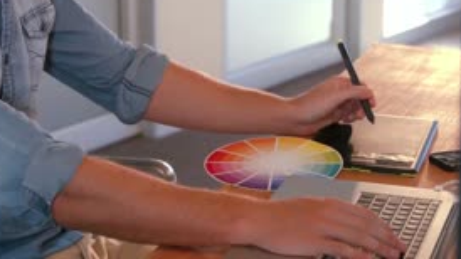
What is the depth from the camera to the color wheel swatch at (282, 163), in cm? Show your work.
Edge pixels: (203, 167), (343, 160)
Real span across the line of sight ≈ 18.5 cm
Span in the image = sqrt((343 - 203)^2 + (167 - 160)^2) = 140 px
Focal length ≈ 1120 px
Distance = focal length * real span / span in the image = 1120 * 18.5 / 140 = 148.0 cm
